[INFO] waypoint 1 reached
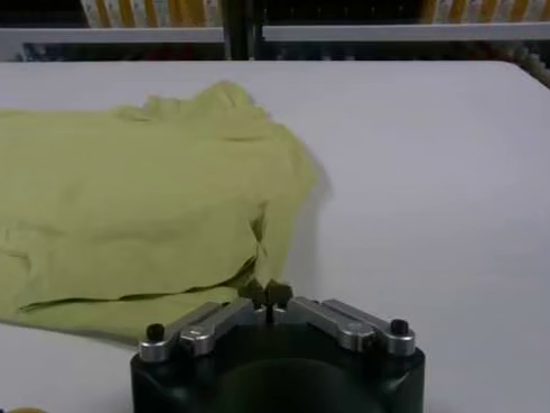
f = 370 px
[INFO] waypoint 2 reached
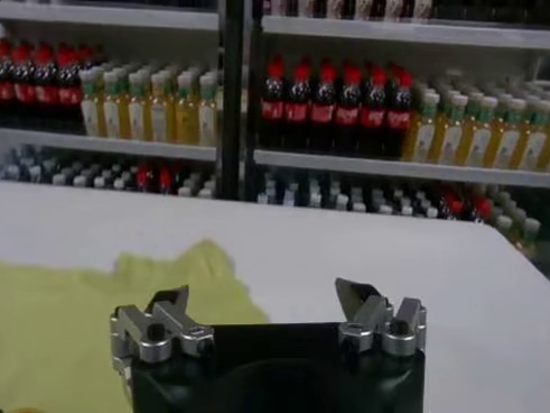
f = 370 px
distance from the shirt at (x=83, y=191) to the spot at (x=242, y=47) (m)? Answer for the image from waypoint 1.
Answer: 0.798 m.
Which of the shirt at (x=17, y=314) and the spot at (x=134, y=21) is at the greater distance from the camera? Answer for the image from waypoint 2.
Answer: The spot at (x=134, y=21).
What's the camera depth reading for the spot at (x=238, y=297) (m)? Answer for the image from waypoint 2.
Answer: 0.415 m.
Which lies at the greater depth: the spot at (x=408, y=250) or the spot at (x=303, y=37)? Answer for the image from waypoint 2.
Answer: The spot at (x=303, y=37).
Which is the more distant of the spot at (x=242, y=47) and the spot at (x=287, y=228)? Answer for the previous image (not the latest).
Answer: The spot at (x=242, y=47).
